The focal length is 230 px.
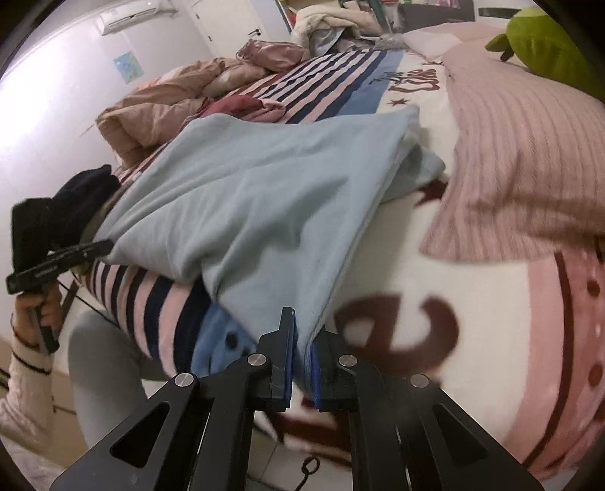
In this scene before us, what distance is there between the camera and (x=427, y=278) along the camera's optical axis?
12.8cm

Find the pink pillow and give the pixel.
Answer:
[522, 151]

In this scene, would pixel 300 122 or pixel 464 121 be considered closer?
pixel 464 121

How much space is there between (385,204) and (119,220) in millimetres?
286

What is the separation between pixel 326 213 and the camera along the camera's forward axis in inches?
6.01

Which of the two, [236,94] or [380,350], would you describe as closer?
[380,350]

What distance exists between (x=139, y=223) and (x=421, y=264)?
249mm

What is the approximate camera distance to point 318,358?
0.08m

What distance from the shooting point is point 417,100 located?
0.922 feet

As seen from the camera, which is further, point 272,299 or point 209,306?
point 209,306

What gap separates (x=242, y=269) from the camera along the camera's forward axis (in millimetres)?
159

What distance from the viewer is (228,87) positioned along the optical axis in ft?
2.82

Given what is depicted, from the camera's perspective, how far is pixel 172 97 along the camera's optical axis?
67.8cm

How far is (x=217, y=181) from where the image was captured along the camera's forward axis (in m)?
0.19

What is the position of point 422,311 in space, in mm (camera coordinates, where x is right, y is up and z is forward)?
(72, -32, 117)

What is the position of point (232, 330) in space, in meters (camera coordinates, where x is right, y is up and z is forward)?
(-0.048, -0.055, 0.161)

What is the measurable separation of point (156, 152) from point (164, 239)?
679 millimetres

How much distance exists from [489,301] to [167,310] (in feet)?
0.84
